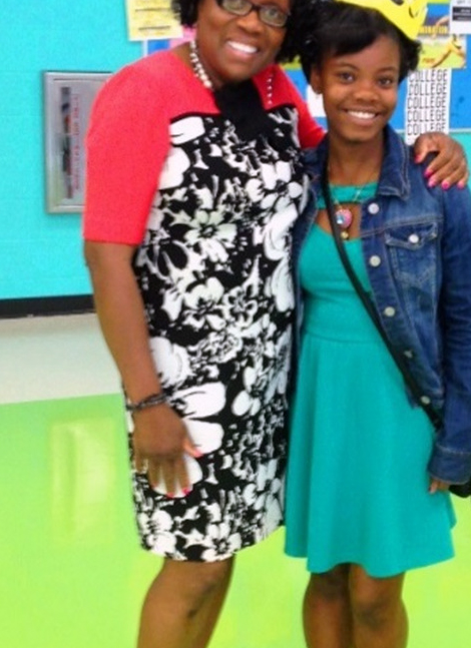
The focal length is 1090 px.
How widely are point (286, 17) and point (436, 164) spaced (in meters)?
0.35

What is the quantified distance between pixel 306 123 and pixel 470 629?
4.44ft

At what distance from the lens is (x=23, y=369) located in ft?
15.4

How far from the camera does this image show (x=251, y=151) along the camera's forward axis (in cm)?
178

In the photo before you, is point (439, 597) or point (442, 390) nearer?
point (442, 390)

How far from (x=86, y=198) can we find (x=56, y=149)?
378 centimetres

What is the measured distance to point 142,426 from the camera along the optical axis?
1.78m

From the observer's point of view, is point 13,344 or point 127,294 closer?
point 127,294

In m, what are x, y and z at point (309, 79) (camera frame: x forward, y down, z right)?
(1.91, -0.43, 0.13)

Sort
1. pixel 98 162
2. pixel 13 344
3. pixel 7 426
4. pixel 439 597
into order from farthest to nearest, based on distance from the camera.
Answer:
pixel 13 344 > pixel 7 426 > pixel 439 597 > pixel 98 162

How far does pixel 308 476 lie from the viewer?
1.95m

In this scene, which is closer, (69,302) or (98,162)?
(98,162)

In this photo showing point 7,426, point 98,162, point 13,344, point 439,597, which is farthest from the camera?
point 13,344

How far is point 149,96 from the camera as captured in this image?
66.6 inches

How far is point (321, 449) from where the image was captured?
1896 millimetres

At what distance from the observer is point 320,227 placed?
1859 mm

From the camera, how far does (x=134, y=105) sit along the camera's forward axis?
1.68 m

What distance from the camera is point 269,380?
190 cm

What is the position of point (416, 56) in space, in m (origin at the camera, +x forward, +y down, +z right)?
(1.90, -0.47, 0.31)

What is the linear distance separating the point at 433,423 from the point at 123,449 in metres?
2.01

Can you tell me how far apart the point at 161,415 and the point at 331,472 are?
33 cm

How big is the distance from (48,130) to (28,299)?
87cm

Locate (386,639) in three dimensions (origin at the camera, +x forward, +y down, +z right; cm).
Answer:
(200, 58, 28)
